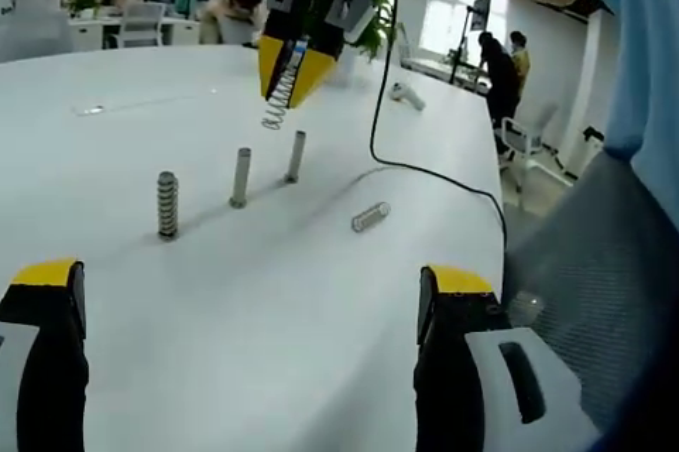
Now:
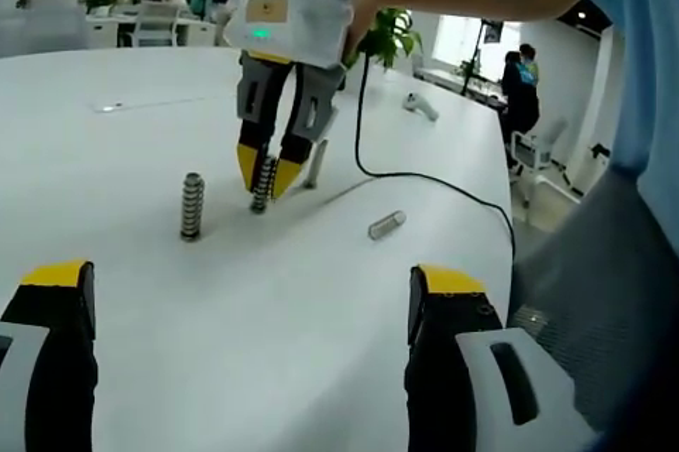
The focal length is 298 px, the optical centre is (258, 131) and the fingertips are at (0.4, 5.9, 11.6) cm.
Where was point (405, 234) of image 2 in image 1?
[390, 225]
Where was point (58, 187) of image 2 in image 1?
[43, 191]
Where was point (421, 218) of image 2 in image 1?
[407, 208]
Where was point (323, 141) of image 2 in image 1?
[301, 134]
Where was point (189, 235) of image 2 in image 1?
[167, 234]
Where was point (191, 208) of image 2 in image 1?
[166, 207]
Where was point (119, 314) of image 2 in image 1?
[108, 315]
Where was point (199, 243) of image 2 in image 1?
[178, 241]
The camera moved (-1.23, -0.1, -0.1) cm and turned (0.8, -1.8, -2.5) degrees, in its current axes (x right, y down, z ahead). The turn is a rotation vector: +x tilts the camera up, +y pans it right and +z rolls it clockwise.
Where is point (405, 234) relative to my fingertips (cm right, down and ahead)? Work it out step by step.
Same point in image 1: (390, 225)
Lens distortion: too large to triangulate
Depth by eye ≈ 26.9 cm
Right of the camera ≈ 15.2 cm
Down from the camera ≈ 10.7 cm
From the fingertips = (right, down, depth) − fingertips = (15.2, 10.7, 26.9) − (0.4, 5.9, 11.6) = (14.8, 4.8, 15.3) cm
Between the fingers? no
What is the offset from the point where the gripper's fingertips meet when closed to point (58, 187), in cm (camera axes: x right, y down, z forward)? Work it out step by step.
Same point in image 1: (43, 191)
Lens distortion: too large to triangulate
Depth by eye ≈ 24.2 cm
Right of the camera ≈ -19.6 cm
Down from the camera ≈ 5.5 cm
From the fingertips = (right, down, depth) − fingertips = (-19.6, 5.5, 24.2) − (0.4, 5.9, 11.6) = (-20.0, -0.4, 12.6) cm
Between the fingers? no
